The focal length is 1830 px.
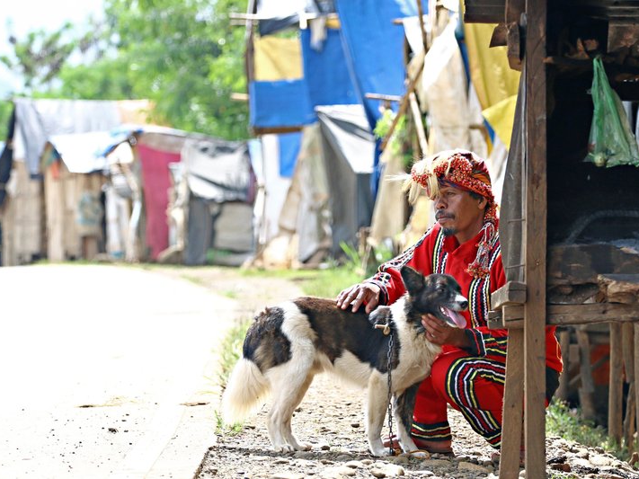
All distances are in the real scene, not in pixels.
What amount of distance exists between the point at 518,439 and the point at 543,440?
0.33 metres

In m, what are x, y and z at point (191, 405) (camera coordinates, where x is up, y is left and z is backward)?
(-1.02, 0.78, -11.23)

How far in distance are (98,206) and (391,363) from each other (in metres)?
44.1

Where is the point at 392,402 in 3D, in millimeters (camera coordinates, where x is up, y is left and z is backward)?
(-874, -391, -9826)

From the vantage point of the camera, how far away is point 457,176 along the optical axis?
8814 millimetres

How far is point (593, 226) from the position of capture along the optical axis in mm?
7822

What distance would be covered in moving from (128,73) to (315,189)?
33.2m

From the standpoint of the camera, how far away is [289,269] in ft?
122

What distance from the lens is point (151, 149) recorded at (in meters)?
46.4

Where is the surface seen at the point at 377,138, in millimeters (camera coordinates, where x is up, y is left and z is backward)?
(1327, -758, -24109)

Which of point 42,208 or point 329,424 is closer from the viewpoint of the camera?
point 329,424

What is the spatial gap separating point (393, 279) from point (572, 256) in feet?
8.87

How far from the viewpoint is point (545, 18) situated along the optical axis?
699 cm

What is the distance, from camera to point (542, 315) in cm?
708

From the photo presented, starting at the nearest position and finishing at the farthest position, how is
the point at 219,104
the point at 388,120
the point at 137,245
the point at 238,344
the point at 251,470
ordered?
the point at 251,470 < the point at 238,344 < the point at 388,120 < the point at 137,245 < the point at 219,104

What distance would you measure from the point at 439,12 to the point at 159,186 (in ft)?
100.0

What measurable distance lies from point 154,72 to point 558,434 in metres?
49.8

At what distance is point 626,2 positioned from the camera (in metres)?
6.93

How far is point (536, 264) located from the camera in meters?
7.06

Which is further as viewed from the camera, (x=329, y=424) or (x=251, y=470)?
(x=329, y=424)

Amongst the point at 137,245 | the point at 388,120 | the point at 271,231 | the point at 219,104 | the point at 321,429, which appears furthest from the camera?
the point at 219,104

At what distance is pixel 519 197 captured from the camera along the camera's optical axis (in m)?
7.33

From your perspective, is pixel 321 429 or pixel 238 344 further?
pixel 238 344
